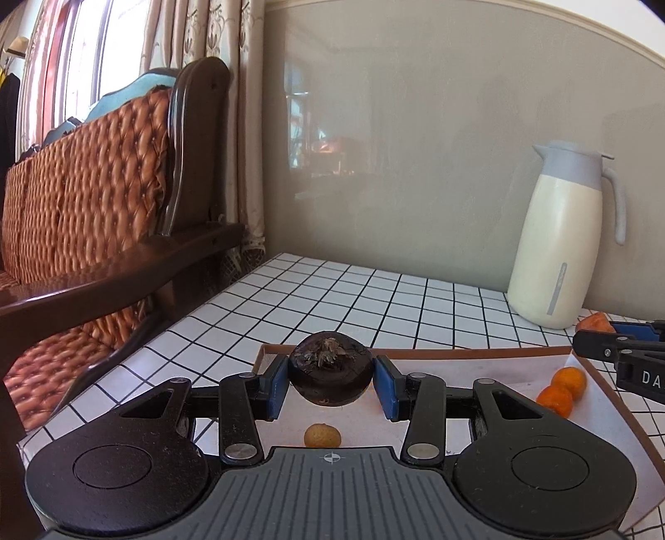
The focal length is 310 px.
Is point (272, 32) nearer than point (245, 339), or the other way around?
point (245, 339)

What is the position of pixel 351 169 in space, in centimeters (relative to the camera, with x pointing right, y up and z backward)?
(3.5, 21.9, -55.1)

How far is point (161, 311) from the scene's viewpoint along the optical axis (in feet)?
1.61

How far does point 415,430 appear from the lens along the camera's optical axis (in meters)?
0.07

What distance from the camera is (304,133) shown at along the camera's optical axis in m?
0.55

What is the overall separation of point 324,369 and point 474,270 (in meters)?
0.49

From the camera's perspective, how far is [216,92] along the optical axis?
0.47 meters

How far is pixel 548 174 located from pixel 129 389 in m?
0.57

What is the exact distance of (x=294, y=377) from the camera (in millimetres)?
137

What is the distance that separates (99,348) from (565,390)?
2.590 feet

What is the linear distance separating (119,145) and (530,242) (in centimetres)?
75.8

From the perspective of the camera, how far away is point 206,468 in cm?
5.3

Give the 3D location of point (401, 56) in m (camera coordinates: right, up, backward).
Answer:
(0.123, 0.413, -0.433)

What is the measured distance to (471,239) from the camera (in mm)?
518

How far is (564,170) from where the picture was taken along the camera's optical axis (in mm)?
315

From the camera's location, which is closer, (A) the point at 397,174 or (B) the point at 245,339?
(B) the point at 245,339

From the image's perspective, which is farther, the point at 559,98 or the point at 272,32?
the point at 272,32
